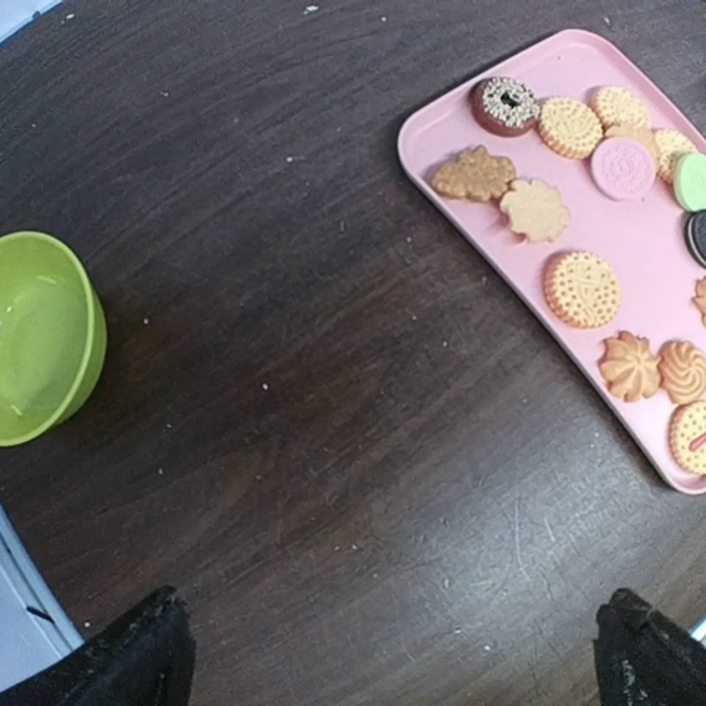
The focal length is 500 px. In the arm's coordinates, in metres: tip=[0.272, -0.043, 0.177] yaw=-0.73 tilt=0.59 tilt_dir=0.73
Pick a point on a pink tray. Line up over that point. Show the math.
Pink tray: pixel (636, 234)
Going straight down, the gripper lands at: (371, 515)
Error right in the picture ~ 0.175 m
Error up in the picture ~ 0.174 m
Picture right, in the arm's axes = (cos(yaw), sin(yaw)) = (cos(-0.73), sin(-0.73)) = (0.745, -0.667)
Picture up, in the arm's axes = (-sin(yaw), cos(yaw)) = (0.667, 0.745)
Move = error right * picture right + error up * picture up = 0.175 * (0.745, -0.667) + 0.174 * (0.667, 0.745) = (0.246, 0.013) m
New position = tip + move = (0.272, -0.043) + (0.246, 0.013) = (0.518, -0.030) m
Distance to move = sqrt(0.246**2 + 0.013**2) = 0.246 m
Already lined up (within 0.02 m)? 0.246 >= 0.02, so no
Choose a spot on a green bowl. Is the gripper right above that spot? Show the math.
Green bowl: pixel (21, 322)
Going straight down, the gripper lands at: (371, 515)
Error right in the picture ~ -0.214 m
Error up in the picture ~ 0.103 m
Picture right, in the arm's axes = (cos(yaw), sin(yaw)) = (cos(-0.73), sin(-0.73)) = (0.745, -0.667)
Picture up, in the arm's axes = (-sin(yaw), cos(yaw)) = (0.667, 0.745)
Move = error right * picture right + error up * picture up = -0.214 * (0.745, -0.667) + 0.103 * (0.667, 0.745) = (-0.091, 0.219) m
New position = tip + move = (0.272, -0.043) + (-0.091, 0.219) = (0.181, 0.176) m
Distance to move = sqrt((-0.091)**2 + 0.219**2) = 0.237 m
Lined up (within 0.02 m)? 0.237 >= 0.02, so no
